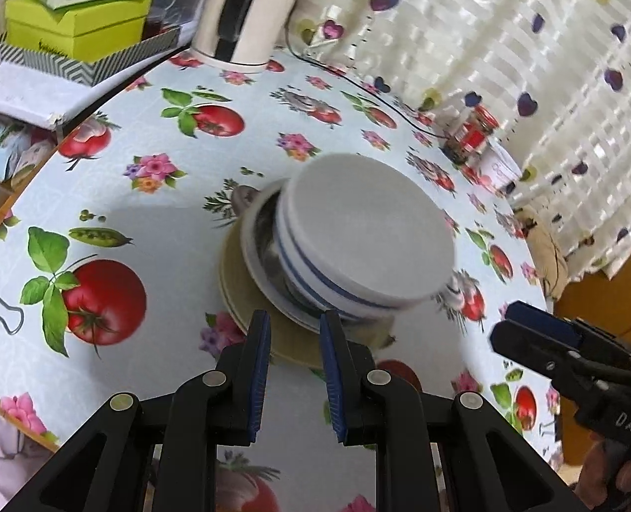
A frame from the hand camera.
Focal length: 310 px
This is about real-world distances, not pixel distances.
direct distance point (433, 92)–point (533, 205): 539 mm
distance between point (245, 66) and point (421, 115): 456 mm
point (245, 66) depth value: 418 mm
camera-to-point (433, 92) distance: 617 mm
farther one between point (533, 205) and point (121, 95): point (533, 205)
